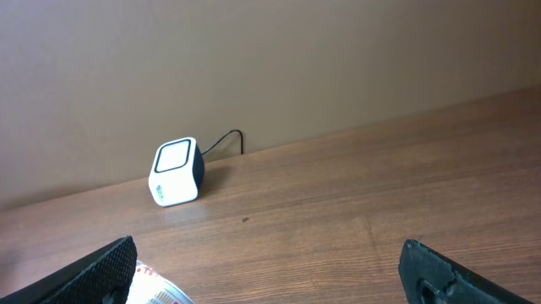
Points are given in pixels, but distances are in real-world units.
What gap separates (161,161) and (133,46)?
0.25m

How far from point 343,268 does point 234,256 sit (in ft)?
0.47

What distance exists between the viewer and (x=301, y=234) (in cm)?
36.4

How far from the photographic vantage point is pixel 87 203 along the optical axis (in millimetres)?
638

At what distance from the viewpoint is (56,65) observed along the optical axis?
0.58 metres

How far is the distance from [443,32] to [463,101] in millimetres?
159

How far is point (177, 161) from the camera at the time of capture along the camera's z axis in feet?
1.73

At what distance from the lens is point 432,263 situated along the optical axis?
7.6 cm

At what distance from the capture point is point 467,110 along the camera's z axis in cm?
55.2

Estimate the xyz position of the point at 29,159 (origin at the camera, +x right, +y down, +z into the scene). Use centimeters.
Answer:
(-60.8, 2.1, 69.0)

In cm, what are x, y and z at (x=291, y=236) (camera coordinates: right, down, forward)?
(3.1, 11.4, 36.8)

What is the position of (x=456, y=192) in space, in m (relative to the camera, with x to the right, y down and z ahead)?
(0.246, 0.055, 0.355)

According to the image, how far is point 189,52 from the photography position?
22.21 inches

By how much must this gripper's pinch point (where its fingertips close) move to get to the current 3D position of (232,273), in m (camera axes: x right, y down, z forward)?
(-0.043, 0.115, 0.241)

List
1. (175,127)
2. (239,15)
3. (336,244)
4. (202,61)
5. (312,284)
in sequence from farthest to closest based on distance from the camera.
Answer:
(175,127)
(202,61)
(239,15)
(336,244)
(312,284)

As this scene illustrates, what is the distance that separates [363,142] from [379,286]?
32.4 centimetres

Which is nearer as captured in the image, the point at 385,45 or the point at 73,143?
the point at 385,45

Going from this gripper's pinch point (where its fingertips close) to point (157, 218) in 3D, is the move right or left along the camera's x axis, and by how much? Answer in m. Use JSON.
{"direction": "left", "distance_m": 0.201}

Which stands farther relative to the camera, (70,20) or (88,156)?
(88,156)

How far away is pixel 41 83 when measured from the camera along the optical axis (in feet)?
1.98

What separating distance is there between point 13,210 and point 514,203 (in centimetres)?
106.0

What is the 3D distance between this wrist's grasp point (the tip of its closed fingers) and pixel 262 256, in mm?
273

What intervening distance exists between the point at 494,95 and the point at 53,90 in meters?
0.96

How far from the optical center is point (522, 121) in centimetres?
46.2

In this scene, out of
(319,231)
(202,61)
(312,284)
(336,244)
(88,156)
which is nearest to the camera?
(312,284)

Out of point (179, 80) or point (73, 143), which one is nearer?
point (179, 80)

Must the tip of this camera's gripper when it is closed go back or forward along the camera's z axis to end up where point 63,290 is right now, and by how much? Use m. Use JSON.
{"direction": "back", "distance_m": 0.032}
